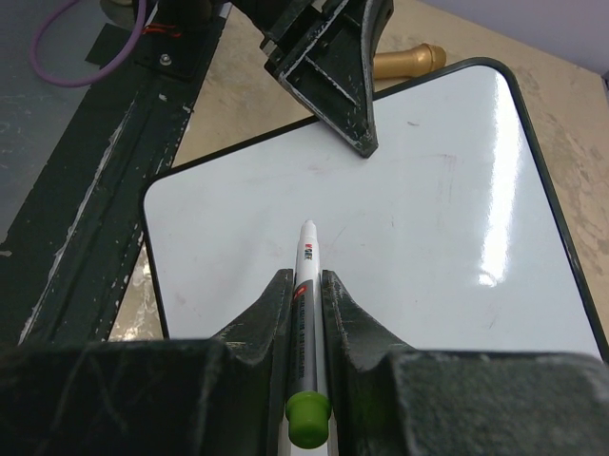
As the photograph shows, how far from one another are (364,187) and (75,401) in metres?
0.238

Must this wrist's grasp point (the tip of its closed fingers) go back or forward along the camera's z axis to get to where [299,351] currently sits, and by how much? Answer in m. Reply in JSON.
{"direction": "back", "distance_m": 0.056}

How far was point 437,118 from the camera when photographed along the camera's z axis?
0.248 meters

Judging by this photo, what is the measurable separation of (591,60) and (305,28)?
2.580 ft

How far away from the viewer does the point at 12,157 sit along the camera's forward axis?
14.24 inches

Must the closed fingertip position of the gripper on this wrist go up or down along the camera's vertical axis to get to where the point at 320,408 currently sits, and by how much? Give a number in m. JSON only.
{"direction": "down", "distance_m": 0.019}

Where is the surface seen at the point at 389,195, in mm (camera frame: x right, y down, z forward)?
(52, -26, 252)

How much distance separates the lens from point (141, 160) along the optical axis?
401mm

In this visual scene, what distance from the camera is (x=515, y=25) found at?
0.696 meters

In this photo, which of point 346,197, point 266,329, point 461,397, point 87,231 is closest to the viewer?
point 461,397

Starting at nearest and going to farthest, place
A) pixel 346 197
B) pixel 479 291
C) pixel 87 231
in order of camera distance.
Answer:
pixel 479 291 < pixel 346 197 < pixel 87 231

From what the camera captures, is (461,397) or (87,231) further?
(87,231)

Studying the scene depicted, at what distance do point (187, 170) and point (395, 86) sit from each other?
170 mm

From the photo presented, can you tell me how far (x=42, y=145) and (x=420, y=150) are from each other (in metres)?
0.368

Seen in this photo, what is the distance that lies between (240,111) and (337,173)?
25.2 cm

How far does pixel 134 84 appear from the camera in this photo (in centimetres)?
43.0

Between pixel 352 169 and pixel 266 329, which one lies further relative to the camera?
pixel 352 169

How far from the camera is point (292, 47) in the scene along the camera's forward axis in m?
0.247

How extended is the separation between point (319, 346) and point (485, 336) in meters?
0.174

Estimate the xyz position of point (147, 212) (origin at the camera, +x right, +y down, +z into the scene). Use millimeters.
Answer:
(-134, -18, 305)

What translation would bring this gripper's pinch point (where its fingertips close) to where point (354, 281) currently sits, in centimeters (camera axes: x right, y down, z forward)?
(3.0, 1.5, 10.5)

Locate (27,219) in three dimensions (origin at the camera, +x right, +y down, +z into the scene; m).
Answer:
(-0.265, -0.013, 0.343)

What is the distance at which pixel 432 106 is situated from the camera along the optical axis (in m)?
0.249

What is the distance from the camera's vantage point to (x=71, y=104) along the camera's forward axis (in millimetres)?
399

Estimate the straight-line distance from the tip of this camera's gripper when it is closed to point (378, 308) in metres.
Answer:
0.114

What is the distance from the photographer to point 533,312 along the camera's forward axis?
224 millimetres

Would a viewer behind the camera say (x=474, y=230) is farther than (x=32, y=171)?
No
